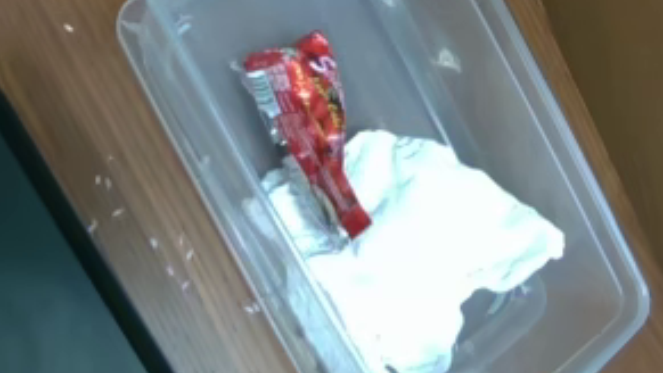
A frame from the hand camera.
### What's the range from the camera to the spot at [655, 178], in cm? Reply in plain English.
Close to 58.0 cm.

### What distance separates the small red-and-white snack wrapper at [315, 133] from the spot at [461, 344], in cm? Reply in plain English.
approx 18.4 cm

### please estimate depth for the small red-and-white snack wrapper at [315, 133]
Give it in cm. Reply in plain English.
Depth: 46.1 cm.

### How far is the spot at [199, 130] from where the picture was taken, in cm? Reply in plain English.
That's 45.9 cm.

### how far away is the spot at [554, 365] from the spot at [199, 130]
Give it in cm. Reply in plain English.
approx 26.2 cm

